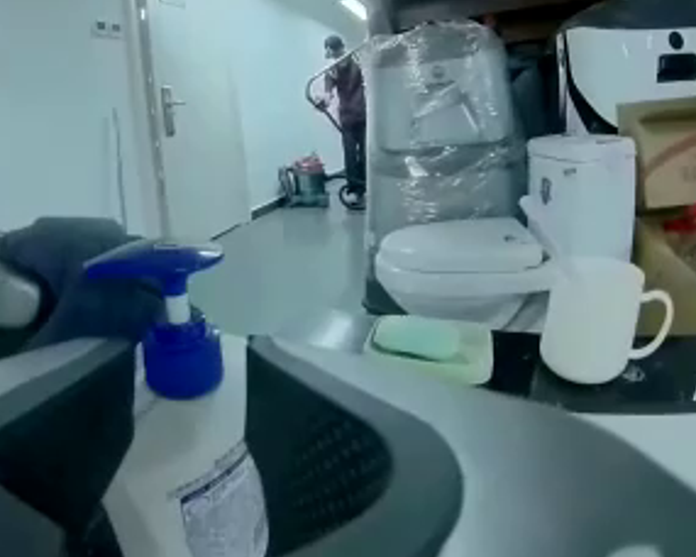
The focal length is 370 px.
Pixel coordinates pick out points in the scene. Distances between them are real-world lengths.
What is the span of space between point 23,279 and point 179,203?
2274mm

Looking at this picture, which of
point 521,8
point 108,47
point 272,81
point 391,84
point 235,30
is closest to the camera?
point 391,84

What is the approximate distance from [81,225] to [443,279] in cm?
94.1

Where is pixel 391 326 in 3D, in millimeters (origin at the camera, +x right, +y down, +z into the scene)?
(48, 51, 435)

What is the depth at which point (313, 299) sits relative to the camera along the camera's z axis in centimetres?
175.5

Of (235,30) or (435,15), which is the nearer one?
(435,15)

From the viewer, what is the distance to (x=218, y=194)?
2.514m

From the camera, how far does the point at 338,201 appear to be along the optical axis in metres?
3.421

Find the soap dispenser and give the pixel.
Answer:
[186,506]

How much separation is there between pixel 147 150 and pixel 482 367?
6.863 feet

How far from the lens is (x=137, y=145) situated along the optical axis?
5.795 ft

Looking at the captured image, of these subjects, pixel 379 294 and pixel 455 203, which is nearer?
pixel 455 203

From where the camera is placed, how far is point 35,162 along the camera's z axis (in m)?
1.220

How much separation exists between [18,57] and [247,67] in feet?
6.421

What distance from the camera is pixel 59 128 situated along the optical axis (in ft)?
4.231

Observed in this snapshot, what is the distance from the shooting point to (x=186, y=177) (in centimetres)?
217.3

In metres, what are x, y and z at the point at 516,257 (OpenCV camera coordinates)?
(0.411, -0.035, 0.959)

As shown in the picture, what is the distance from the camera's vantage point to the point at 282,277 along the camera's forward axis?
198.7 centimetres
